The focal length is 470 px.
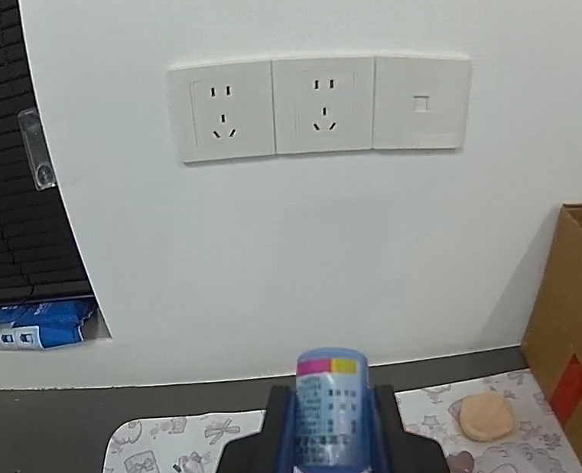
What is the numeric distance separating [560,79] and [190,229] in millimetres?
381

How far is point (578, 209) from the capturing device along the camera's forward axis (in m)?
0.443

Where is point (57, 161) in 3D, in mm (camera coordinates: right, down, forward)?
(-214, -71, 390)

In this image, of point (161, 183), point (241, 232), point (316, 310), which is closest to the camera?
point (161, 183)

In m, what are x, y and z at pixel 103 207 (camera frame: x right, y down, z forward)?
(-0.177, -0.029, 0.419)

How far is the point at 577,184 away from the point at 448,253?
0.164 meters

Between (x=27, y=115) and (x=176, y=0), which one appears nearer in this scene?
(x=176, y=0)

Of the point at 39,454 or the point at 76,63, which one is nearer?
the point at 76,63

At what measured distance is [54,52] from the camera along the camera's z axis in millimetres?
337

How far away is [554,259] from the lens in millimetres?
463

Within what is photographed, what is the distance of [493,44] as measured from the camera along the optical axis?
14.06 inches

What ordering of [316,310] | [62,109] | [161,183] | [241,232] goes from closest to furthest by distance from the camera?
1. [62,109]
2. [161,183]
3. [241,232]
4. [316,310]

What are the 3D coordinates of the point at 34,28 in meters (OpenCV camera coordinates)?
(-0.217, -0.177, 0.324)

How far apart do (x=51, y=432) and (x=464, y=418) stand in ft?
1.618

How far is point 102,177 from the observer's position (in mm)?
403

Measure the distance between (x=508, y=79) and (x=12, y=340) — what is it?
60.0 cm

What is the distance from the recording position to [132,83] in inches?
14.21

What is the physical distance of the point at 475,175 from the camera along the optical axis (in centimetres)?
42.7

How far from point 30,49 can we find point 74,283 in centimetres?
28.0

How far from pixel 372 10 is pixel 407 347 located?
1.270ft

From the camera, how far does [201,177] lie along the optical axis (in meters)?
0.413

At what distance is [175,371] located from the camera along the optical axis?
1.783 feet

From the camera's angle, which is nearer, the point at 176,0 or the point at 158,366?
the point at 176,0
